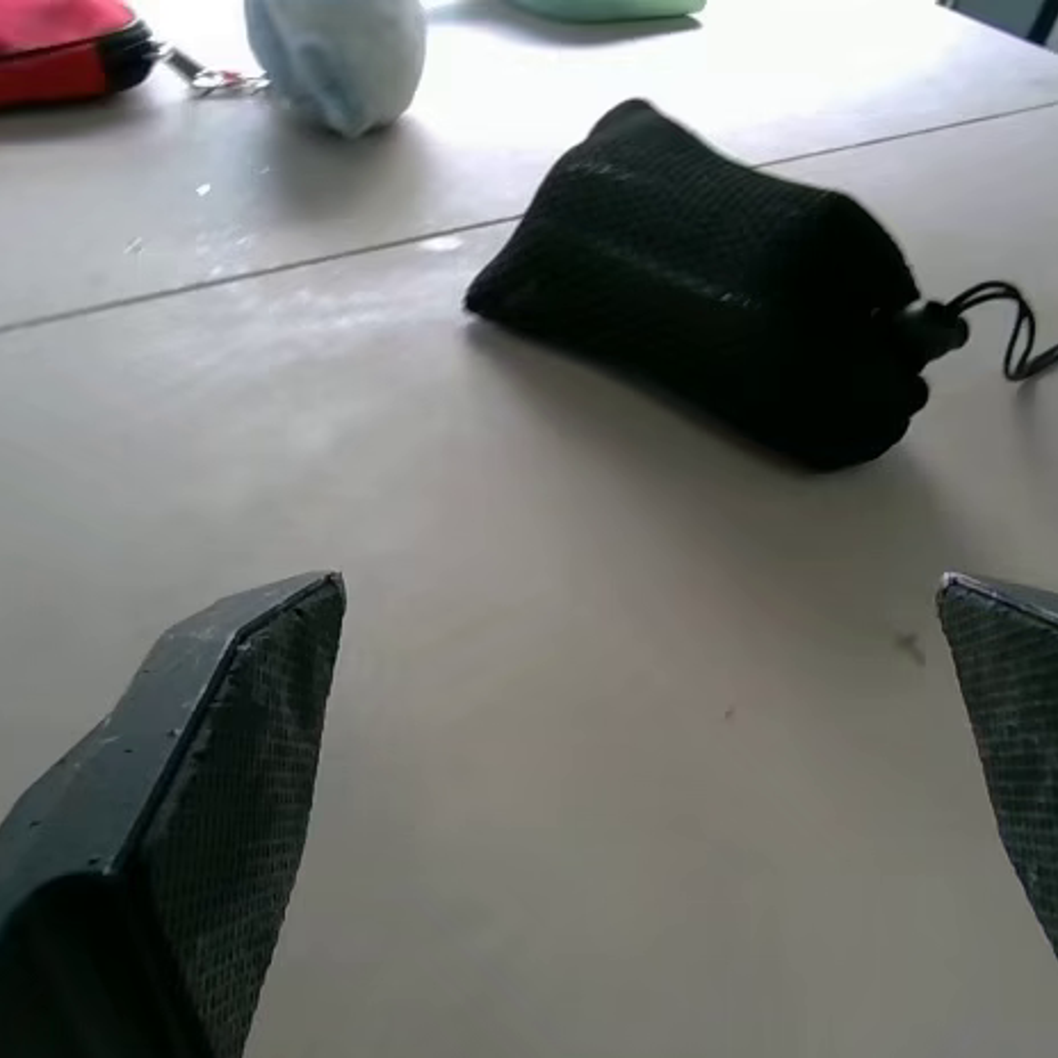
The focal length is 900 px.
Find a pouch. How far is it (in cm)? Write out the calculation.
Pixel: (712, 286)
Edges: (797, 462), (894, 241)
Apparent size = sqrt((894 - 797)^2 + (462 - 241)^2) = 241 px
Actual size: about 6.1 cm
Depth = focal length * actual size / apparent size = 900 * 6.1 / 241 = 22.8 cm
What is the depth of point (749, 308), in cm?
22.3
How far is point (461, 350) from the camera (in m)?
0.260
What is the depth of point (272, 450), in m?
0.215
